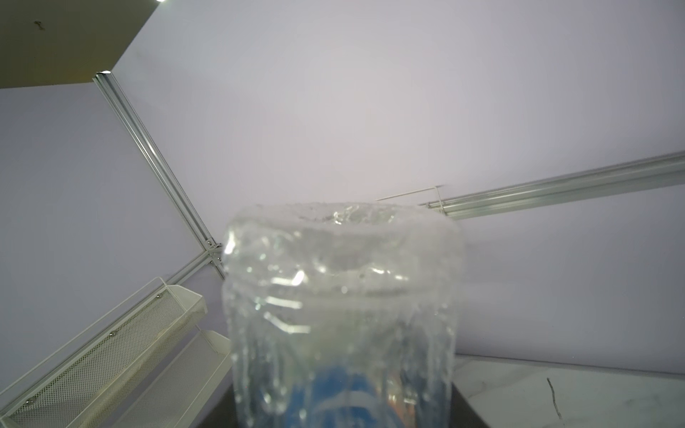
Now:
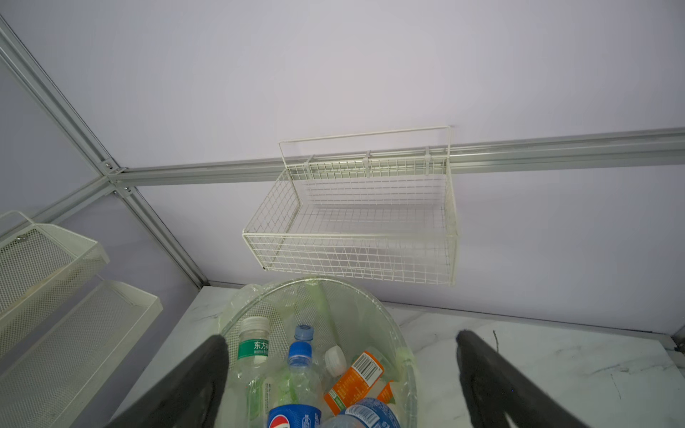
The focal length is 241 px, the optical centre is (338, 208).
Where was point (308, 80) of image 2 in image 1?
[335, 170]
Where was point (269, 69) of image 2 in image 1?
[310, 167]
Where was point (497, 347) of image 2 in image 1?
[553, 396]
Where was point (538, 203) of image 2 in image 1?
[540, 237]
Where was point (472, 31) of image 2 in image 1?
[435, 125]
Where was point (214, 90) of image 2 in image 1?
[277, 185]
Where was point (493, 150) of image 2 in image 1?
[479, 199]
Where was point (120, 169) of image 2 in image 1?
[216, 245]
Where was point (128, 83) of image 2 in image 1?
[226, 188]
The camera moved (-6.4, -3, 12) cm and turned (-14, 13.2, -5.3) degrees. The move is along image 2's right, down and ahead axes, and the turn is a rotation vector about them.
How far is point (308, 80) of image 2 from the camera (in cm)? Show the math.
Same point in image 1: (335, 170)
Lens distortion: small, but non-square pixels can throw off triangulation
Estimated depth ≈ 34.6 cm
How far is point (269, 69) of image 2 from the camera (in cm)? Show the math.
Same point in image 1: (310, 167)
Lens distortion: small, but non-square pixels can throw off triangulation
Estimated depth ≈ 35.1 cm
